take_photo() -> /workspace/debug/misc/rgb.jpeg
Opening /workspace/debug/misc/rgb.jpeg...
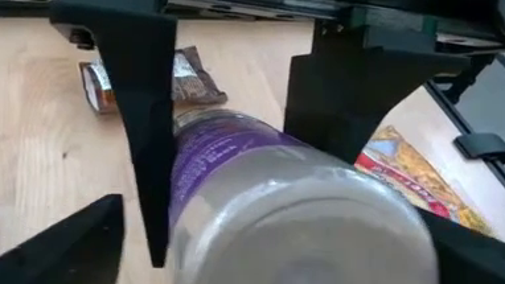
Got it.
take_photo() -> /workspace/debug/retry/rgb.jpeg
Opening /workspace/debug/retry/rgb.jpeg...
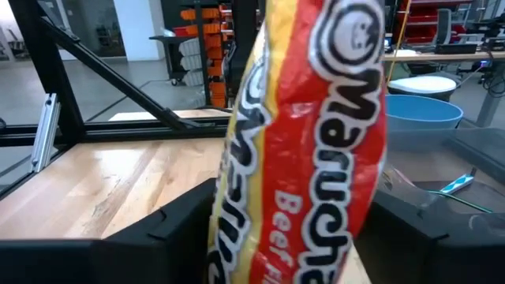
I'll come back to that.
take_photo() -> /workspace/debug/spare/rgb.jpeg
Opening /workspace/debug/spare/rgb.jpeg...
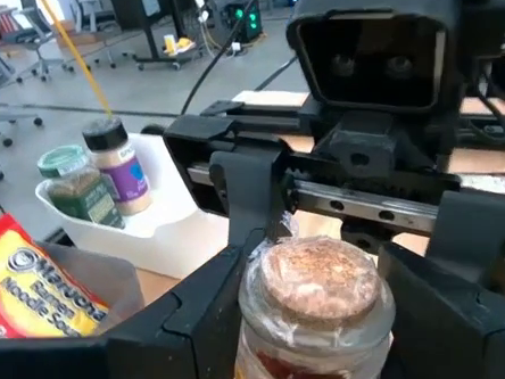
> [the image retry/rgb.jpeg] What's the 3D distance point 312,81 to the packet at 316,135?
roughly 1.3 cm
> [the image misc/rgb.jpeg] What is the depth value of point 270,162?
roughly 7.7 cm
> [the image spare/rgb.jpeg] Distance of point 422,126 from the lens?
roughly 12.9 cm
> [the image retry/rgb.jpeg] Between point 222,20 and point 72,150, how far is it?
roughly 205.3 cm
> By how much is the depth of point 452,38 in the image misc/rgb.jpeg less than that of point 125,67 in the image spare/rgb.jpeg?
378.8 cm
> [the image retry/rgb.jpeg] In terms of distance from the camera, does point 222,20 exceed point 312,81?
yes
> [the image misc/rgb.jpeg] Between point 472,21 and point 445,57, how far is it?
roughly 1.9 cm
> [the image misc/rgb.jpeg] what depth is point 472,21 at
roughly 12.8 cm
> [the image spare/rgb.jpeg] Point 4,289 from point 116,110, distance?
roughly 293.9 cm
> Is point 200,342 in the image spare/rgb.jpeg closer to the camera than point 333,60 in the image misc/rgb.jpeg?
yes
